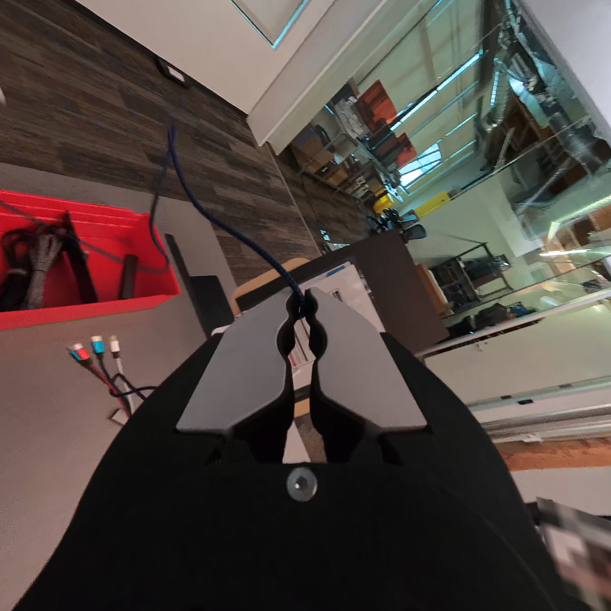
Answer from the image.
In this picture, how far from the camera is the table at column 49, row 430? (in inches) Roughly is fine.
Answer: approximately 16 inches
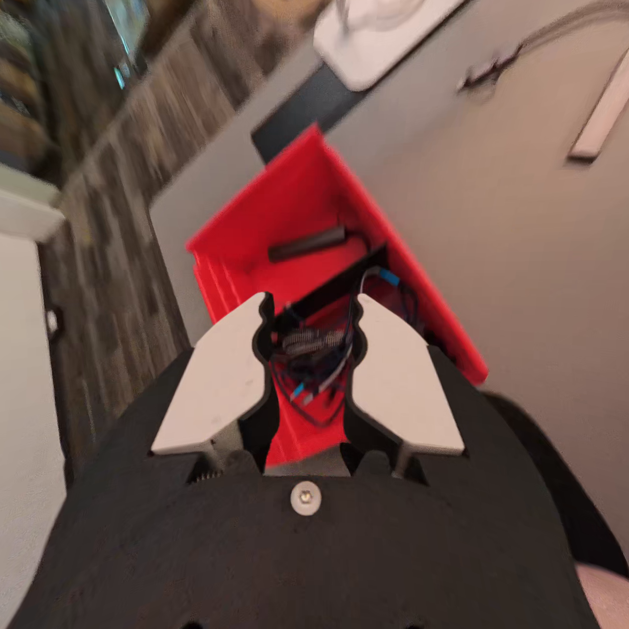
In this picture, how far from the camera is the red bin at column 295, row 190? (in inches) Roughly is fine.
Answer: approximately 13 inches
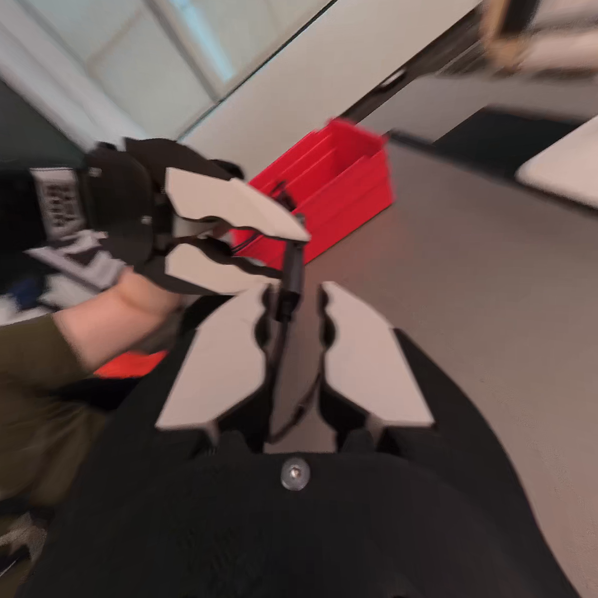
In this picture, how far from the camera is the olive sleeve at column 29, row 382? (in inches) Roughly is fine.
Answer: approximately 14 inches
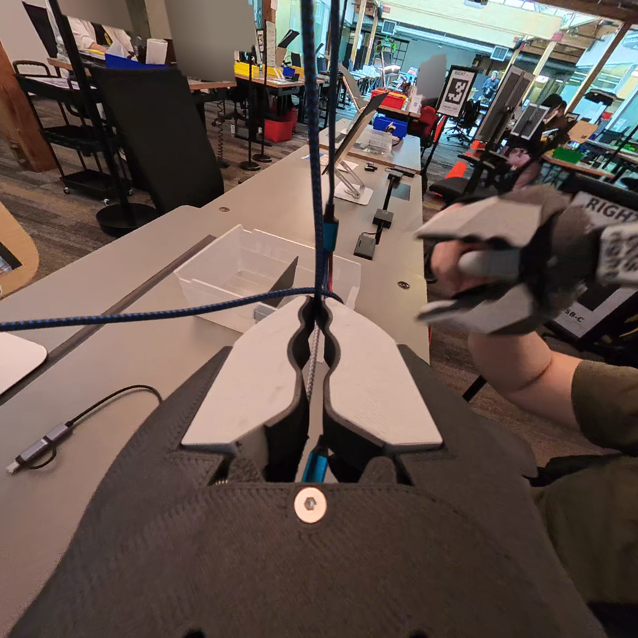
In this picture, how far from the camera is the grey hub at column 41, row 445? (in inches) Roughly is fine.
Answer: approximately 12 inches
